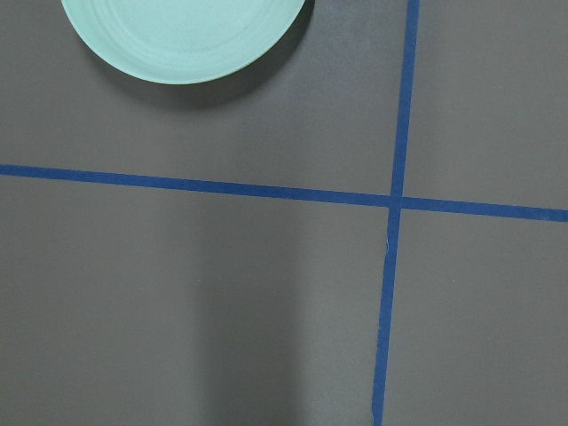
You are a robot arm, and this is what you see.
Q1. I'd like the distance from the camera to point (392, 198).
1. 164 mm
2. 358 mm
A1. 2.

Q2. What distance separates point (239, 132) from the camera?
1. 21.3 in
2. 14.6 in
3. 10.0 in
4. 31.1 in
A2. 2.

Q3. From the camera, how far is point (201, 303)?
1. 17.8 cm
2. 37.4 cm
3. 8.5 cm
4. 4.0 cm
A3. 2.

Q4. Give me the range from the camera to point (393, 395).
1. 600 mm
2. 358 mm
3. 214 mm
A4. 2.

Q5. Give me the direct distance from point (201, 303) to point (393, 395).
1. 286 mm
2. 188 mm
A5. 2.

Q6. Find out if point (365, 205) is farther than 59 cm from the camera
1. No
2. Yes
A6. 1.

